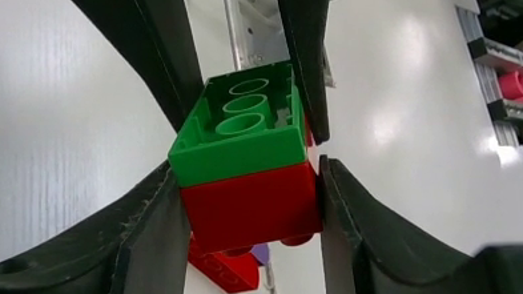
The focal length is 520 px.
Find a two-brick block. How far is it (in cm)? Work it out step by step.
Location: (238, 156)
Edges: (177, 178), (310, 148)
Span in the image = sqrt((310 - 177)^2 + (178 - 148)^2) = 136 px
Real span: about 3.2 cm
Distance = focal length * real span / span in the image = 520 * 3.2 / 136 = 12.2 cm
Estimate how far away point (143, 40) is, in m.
0.135
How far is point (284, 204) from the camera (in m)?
0.127
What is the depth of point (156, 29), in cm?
13.5
